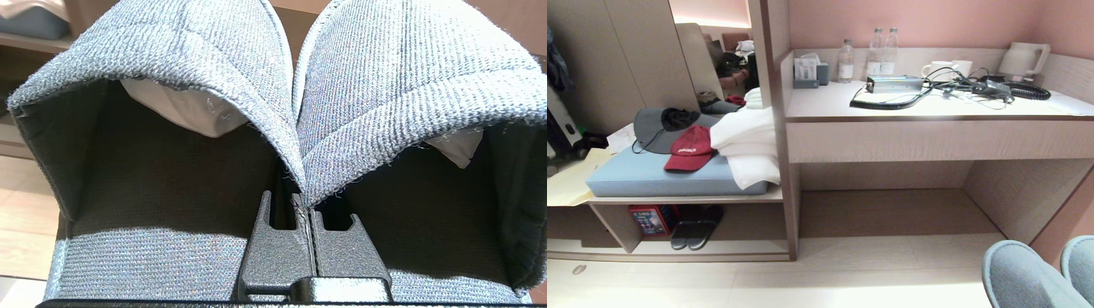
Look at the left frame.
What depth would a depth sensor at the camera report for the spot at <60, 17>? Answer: 0.651m.
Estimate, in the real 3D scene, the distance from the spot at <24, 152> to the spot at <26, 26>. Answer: 0.458m.
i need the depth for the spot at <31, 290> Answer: 0.651m.
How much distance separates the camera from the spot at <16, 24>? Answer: 0.636m.
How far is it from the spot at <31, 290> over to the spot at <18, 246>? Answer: 0.141m.
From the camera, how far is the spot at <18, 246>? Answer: 0.716m.
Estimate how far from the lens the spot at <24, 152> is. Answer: 0.895m.
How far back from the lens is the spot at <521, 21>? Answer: 0.545m.
